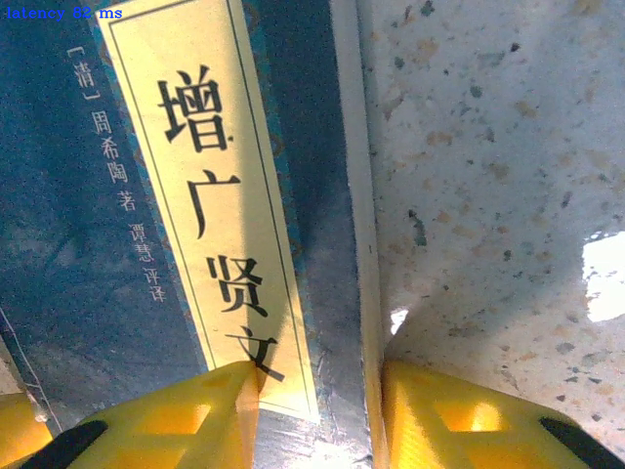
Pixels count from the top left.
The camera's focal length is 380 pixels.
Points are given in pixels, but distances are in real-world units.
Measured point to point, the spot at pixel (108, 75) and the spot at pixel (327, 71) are 4 cm apart.
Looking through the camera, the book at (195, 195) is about 8 cm away.
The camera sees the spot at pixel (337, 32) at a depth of 6 cm.
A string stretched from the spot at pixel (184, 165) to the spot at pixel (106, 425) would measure 5 cm.
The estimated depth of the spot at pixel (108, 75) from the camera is 7 cm.
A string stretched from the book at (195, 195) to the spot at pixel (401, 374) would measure 6 cm.
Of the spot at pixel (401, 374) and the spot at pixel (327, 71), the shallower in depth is the spot at pixel (327, 71).
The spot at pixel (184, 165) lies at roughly 8 cm from the camera.
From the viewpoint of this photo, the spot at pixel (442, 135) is 7 cm away.
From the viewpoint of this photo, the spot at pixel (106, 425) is 6 cm away.
